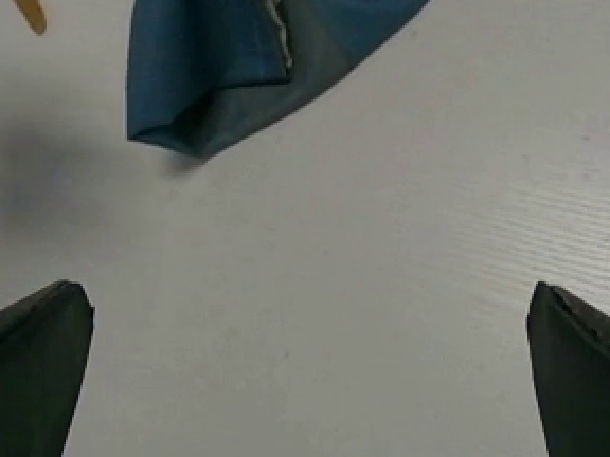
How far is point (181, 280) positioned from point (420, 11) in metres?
0.22

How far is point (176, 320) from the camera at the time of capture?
20.61 inches

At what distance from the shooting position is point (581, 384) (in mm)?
118

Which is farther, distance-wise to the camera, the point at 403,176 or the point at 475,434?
the point at 403,176

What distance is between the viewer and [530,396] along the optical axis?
0.41m

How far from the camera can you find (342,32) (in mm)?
514

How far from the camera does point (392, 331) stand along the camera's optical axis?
0.45 meters

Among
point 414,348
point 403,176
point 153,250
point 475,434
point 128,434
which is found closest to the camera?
point 475,434

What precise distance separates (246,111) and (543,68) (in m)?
0.19

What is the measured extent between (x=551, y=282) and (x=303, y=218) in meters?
0.15

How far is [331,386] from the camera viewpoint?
0.46m

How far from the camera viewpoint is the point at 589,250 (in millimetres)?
412

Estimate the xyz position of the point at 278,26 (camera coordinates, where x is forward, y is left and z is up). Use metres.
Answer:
(0.515, 0.016, 0.126)

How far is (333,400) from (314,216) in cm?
11.0

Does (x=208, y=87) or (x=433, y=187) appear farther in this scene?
(x=208, y=87)

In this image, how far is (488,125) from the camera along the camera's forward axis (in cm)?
45.9

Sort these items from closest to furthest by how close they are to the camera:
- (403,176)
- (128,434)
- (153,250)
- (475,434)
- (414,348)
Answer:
(475,434) → (414,348) → (403,176) → (128,434) → (153,250)

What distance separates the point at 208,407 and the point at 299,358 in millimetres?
65

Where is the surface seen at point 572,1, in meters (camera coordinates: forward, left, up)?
(0.456, -0.151, 0.128)

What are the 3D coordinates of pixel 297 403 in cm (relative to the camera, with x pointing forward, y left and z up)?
(46.6, 0.4, -9.7)

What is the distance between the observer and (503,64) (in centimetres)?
46.5

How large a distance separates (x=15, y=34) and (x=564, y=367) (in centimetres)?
65.1

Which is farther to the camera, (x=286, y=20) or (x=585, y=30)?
(x=286, y=20)
